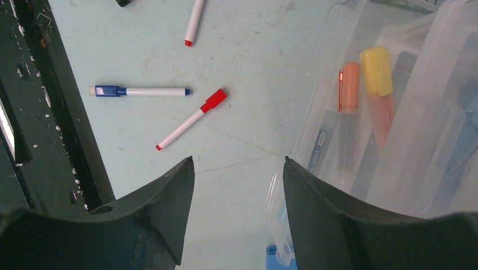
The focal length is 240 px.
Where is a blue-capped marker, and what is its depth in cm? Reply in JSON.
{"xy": [108, 91], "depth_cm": 27.4}
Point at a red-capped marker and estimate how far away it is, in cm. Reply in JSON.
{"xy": [220, 95], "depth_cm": 28.8}
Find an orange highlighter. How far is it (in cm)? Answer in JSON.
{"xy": [374, 56], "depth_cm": 21.7}
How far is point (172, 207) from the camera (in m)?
0.099
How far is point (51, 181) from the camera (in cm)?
28.8
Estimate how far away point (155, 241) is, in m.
0.081
